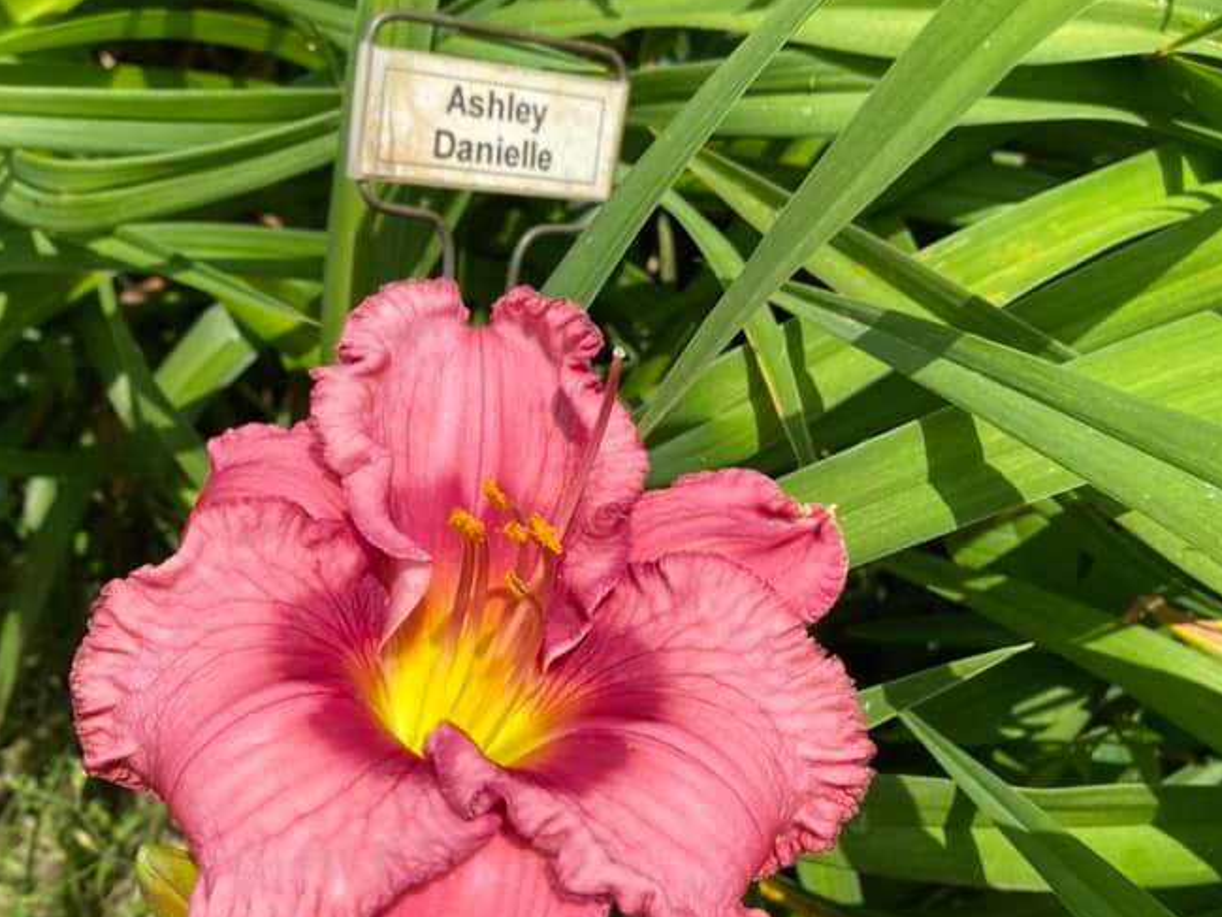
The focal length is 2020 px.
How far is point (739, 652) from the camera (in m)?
0.386
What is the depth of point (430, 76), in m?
0.434
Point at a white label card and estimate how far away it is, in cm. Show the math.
Pixel: (482, 127)
Edge pixels: (354, 112), (618, 142)
Size in the image = sqrt((618 - 354)^2 + (142 - 112)^2) = 266 px
Physical size: about 5.8 cm
Depth = focal length * physical size / size in the image = 2020 * 5.8 / 266 = 44.0 cm
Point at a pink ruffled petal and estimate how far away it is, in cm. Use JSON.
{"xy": [264, 729], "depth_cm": 35.8}
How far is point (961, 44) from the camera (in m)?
0.353
